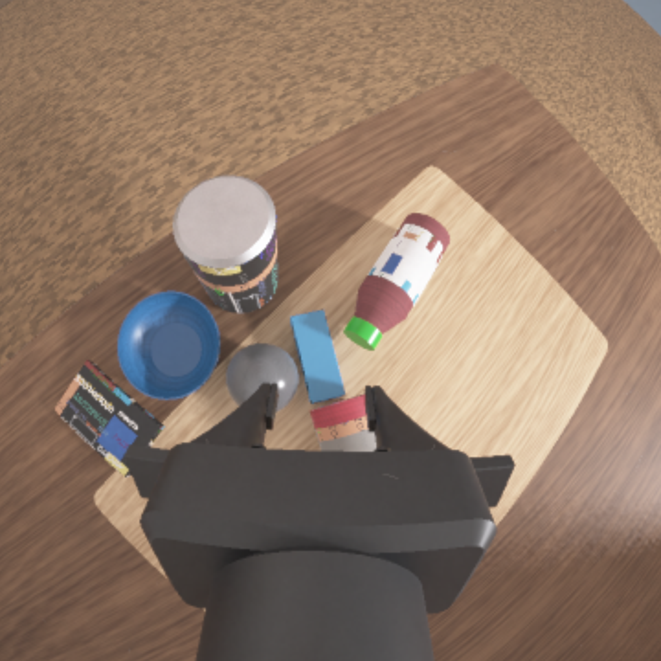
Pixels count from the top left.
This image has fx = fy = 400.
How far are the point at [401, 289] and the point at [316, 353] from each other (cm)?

8.6 cm

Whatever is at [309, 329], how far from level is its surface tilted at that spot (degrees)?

0 deg

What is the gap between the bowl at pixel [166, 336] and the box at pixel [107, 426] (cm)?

2.0 cm

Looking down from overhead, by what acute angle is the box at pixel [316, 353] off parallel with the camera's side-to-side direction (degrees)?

76 deg

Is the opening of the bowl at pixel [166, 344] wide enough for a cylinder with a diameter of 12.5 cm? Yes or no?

no

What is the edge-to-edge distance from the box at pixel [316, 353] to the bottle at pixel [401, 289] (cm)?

1.1 cm

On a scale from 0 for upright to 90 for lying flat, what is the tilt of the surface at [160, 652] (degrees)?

90 deg

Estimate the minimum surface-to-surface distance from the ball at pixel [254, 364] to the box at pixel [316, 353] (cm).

0.7 cm

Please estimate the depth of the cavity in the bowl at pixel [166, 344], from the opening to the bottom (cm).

2.8 cm

